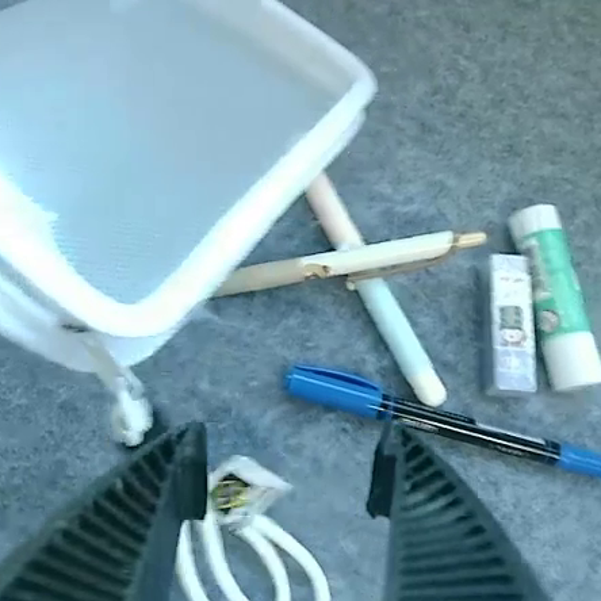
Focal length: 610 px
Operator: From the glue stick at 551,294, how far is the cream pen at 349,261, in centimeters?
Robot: Roughly 8.6 cm
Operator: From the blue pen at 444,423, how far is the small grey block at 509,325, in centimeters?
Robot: Roughly 4.9 cm
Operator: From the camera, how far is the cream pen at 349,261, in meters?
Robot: Roughly 0.260 m
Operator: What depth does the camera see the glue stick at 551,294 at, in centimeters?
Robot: Roughly 25.8 cm
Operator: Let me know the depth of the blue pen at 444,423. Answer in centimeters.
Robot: Roughly 24.9 cm
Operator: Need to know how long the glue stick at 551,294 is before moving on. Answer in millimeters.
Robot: Roughly 82 mm
